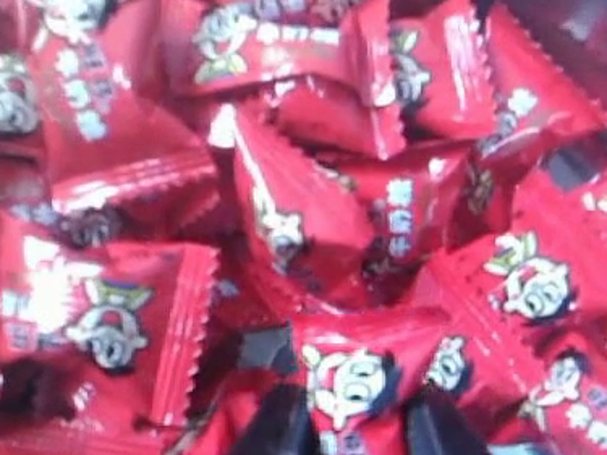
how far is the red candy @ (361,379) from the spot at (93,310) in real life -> 2 inches
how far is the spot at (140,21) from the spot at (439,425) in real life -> 3 inches
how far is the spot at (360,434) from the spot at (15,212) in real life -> 3 inches
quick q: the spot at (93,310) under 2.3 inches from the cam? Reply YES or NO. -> NO
